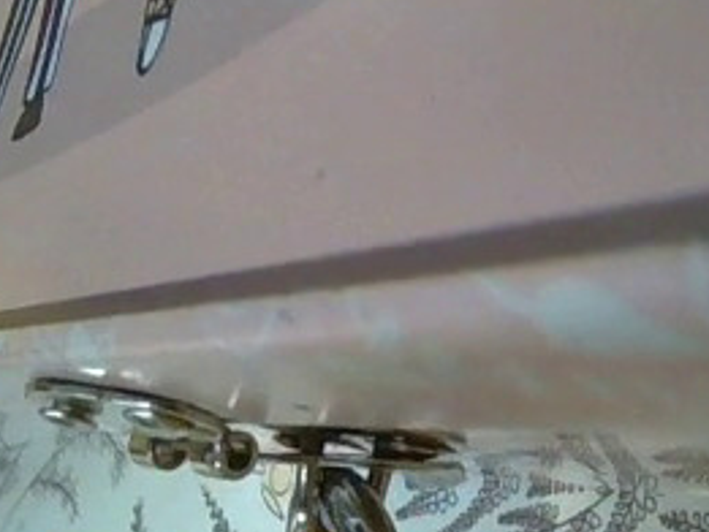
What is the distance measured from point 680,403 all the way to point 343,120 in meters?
0.02

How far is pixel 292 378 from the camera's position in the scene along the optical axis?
0.217ft

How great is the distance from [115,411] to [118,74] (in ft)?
0.09

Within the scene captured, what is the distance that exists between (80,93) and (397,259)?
4.7cm

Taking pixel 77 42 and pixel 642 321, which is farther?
pixel 77 42

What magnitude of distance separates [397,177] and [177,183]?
22 mm

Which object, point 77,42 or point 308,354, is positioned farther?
point 77,42

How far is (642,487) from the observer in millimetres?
131

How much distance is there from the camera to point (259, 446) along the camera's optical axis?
0.09m

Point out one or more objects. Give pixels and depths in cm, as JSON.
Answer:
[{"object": "hasp", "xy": [215, 432], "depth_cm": 8.9}]

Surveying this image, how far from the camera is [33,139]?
0.09m

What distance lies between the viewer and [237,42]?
6.9 centimetres

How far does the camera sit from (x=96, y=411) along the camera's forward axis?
85mm

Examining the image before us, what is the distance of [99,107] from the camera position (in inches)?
3.32

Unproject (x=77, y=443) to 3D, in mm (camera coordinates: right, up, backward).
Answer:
(-71, -45, -276)

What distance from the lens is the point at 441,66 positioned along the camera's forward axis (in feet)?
0.17

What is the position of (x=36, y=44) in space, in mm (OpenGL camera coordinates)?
(-31, 22, -102)
